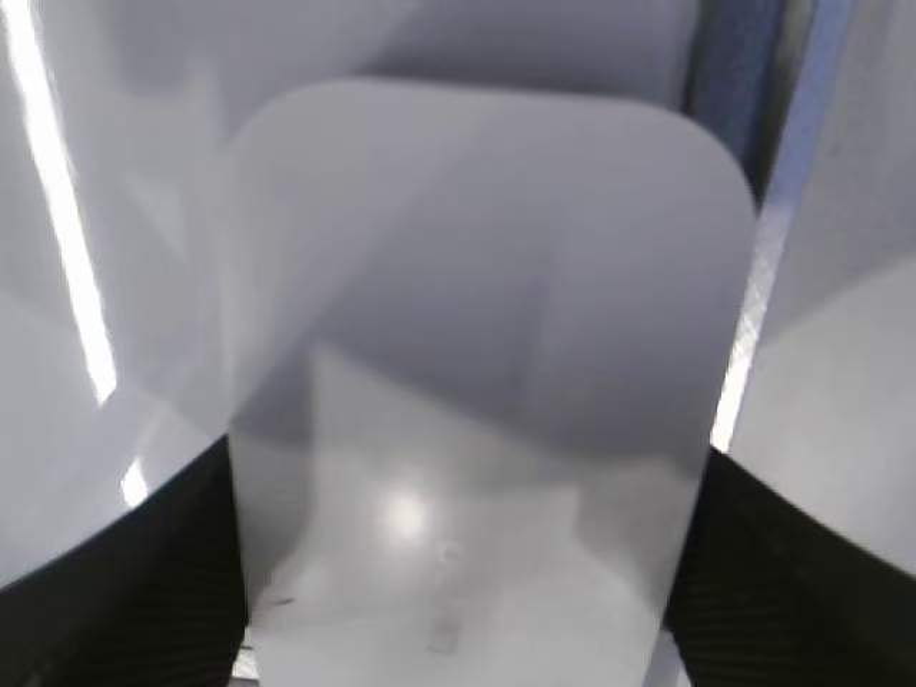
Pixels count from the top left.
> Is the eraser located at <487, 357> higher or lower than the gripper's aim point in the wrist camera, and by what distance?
Offset is 33 mm up.
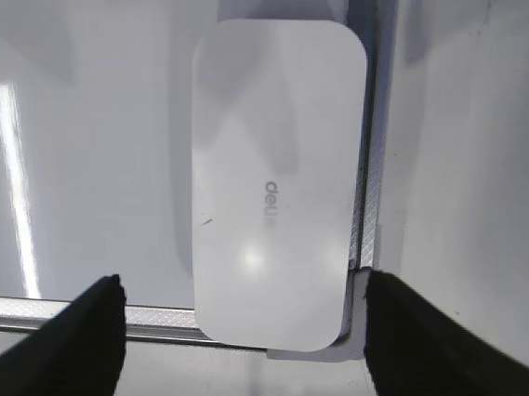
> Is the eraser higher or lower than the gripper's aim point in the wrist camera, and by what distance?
Offset is 11 mm up.
